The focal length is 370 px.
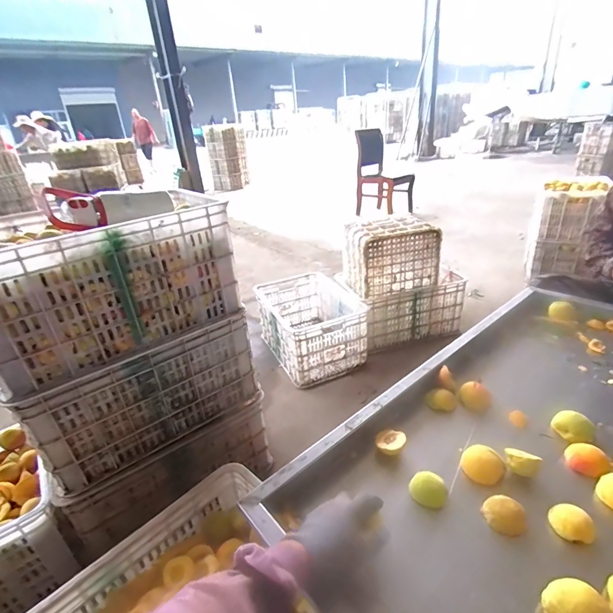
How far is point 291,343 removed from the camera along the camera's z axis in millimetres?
1449

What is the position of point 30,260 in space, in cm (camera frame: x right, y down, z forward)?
(-46.7, -7.7, 61.9)

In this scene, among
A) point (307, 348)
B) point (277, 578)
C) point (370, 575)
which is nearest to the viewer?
point (277, 578)

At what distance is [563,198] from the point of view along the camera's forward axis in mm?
2105

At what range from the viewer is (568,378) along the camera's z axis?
2.673ft

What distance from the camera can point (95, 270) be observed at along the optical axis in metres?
0.691

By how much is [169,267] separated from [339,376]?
98.7cm

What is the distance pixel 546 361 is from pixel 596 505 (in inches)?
14.84

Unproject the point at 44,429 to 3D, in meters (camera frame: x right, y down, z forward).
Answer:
(-0.518, 0.244, 0.723)

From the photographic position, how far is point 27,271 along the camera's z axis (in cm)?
62.2

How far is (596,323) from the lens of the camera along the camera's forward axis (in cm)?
98.5

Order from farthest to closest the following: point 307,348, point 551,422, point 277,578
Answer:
1. point 307,348
2. point 551,422
3. point 277,578

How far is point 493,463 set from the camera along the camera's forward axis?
1.993 feet

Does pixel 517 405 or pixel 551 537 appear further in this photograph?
pixel 517 405

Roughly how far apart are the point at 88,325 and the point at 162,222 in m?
0.251

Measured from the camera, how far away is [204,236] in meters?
0.802

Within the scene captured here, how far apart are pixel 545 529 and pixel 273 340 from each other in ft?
4.292

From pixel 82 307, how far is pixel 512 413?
34.38 inches

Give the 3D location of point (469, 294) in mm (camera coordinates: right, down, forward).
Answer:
(982, -71, 2203)

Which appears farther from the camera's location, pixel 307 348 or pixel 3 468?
pixel 307 348

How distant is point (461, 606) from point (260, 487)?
30.6 centimetres

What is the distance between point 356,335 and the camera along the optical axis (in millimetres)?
1517

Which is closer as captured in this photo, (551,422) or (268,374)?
(551,422)
